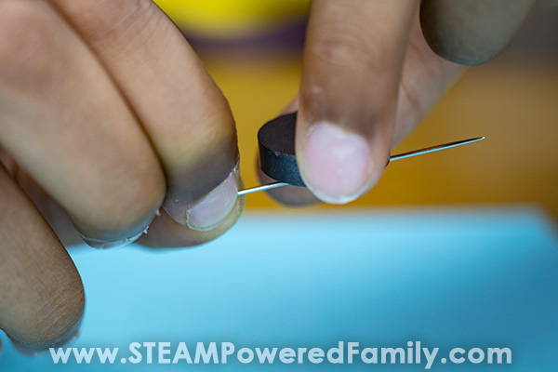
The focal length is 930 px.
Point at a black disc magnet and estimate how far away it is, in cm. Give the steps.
Pixel: (280, 150)
Opposite edges: (275, 118), (284, 181)
Apparent size = sqrt((284 - 275)^2 + (181 - 118)^2) = 64 px
Actual size ≈ 1.0 cm
Depth = focal length * actual size / apparent size = 930 * 1.0 / 64 = 14.5 cm
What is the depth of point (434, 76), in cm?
21.0
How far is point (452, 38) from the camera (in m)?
0.154
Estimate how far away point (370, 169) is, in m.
0.134
